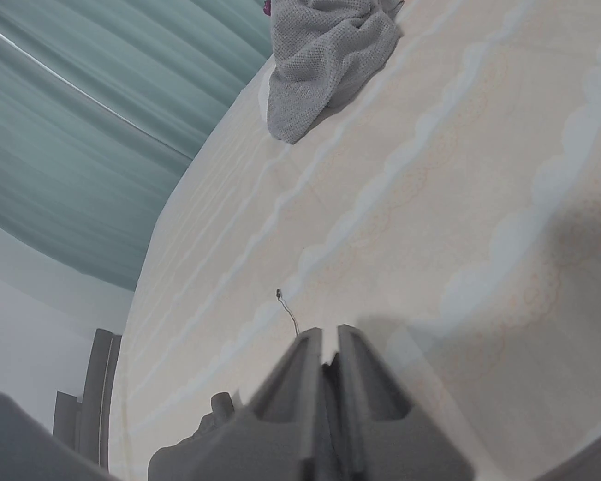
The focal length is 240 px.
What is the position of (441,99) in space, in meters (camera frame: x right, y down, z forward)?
(0.085, -0.083, 0.114)

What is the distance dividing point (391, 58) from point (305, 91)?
0.289 feet

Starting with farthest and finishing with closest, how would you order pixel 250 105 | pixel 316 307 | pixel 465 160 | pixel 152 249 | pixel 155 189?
pixel 155 189 → pixel 152 249 → pixel 250 105 → pixel 316 307 → pixel 465 160

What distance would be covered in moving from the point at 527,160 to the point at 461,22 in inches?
5.88

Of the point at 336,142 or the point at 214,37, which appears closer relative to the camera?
the point at 336,142

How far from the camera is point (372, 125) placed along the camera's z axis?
15.5cm

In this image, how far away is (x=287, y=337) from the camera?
0.146 meters

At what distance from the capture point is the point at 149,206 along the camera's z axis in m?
1.629

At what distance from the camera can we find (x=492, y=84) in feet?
0.290

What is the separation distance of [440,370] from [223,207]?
0.330 m

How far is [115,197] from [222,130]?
4.313ft

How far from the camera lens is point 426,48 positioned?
13.7cm

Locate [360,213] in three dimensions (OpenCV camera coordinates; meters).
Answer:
(0.035, -0.016, 0.137)

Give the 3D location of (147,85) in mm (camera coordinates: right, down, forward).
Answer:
(-906, -844, 1072)

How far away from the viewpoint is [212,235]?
0.336m

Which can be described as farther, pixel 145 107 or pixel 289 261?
pixel 145 107

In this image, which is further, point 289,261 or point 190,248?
point 190,248

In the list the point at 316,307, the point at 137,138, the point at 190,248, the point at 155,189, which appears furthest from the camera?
the point at 155,189

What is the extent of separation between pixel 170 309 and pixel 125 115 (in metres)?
1.428

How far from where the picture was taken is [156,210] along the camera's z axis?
1664 millimetres

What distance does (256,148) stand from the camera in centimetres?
34.1

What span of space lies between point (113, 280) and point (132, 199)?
1062 millimetres

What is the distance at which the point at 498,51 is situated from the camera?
87mm
